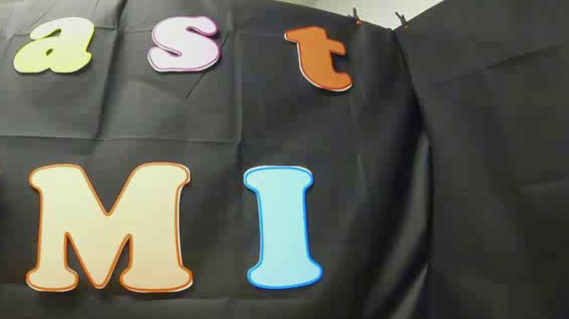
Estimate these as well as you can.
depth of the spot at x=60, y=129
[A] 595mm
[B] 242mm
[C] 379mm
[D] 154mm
[A]
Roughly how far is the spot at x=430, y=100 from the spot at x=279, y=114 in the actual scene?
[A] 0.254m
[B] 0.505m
[B]
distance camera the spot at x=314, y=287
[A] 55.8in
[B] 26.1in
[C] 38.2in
[B]
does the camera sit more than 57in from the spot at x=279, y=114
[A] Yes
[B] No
[B]
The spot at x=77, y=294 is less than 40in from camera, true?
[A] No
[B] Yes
[B]
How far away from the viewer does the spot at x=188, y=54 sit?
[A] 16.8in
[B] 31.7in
[B]
